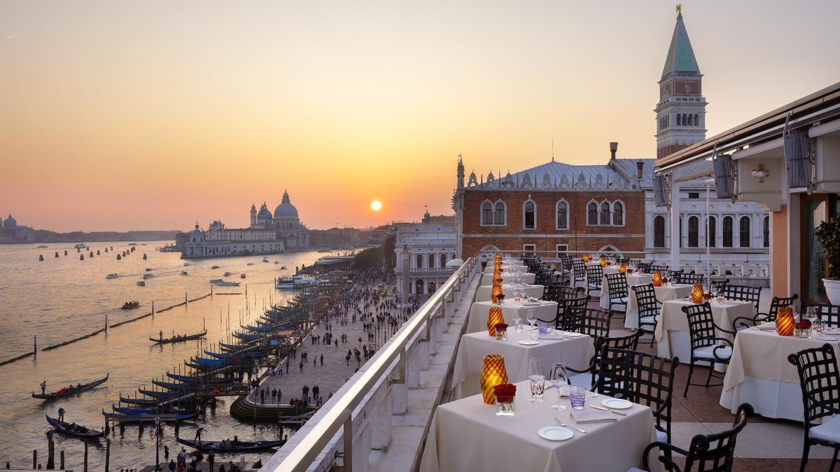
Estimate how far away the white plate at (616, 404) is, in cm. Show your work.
Opposite edges: (601, 401), (632, 405)
Real size ≈ 17.4 cm
Apparent size = √((632 − 601)² + (405 − 401)²) = 31 px
Focal length ≈ 540 px
Distance = focal length × real size ÷ apparent size = 540 × 17.4 ÷ 31 = 303.1 cm
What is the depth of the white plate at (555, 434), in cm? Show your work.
Opposite edges: (537, 434), (574, 433)
Real size ≈ 17.4 cm
Apparent size = √((574 − 537)² + (434 − 433)²) = 37 px
Distance = focal length × real size ÷ apparent size = 540 × 17.4 ÷ 37 = 253.9 cm
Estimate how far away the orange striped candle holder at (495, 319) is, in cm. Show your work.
Opposite edges: (497, 305), (493, 336)
Real size ≈ 29.4 cm
Apparent size = √((497 − 493)² + (336 − 305)²) = 31 px
Distance = focal length × real size ÷ apparent size = 540 × 29.4 ÷ 31 = 512.1 cm
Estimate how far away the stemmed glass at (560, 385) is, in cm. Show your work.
Opposite edges: (557, 363), (561, 409)
Real size ≈ 26.5 cm
Apparent size = √((561 − 557)² + (409 − 363)²) = 46 px
Distance = focal length × real size ÷ apparent size = 540 × 26.5 ÷ 46 = 311.1 cm
